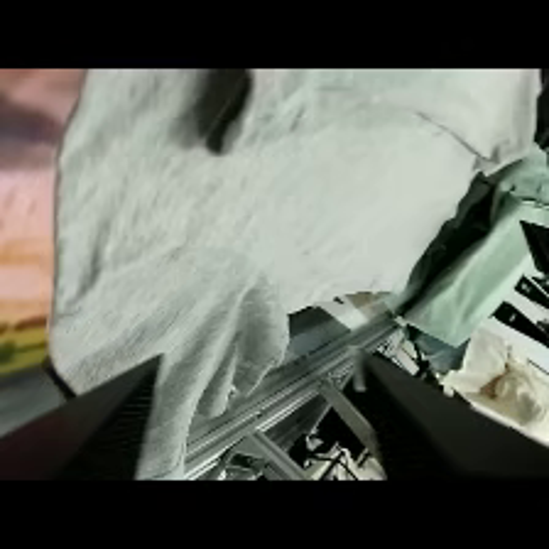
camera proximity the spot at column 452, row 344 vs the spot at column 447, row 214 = spot at column 447, row 214
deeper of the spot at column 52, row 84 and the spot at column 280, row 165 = spot at column 280, row 165
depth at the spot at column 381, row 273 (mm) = 624
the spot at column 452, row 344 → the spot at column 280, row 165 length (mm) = 812
